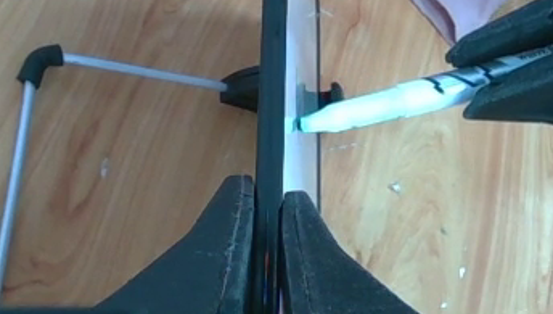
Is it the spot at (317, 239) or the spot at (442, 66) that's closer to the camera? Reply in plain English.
The spot at (317, 239) is nearer the lens.
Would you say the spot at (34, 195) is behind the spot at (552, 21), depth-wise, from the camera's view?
Yep
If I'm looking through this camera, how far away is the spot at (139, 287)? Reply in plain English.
Its depth is about 3.5 inches.
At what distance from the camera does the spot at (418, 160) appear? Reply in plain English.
Depth: 16.8 inches.
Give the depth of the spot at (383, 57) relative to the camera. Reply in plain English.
Looks like 17.4 inches.
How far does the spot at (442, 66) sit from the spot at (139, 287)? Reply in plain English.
That's roughly 16.0 inches.
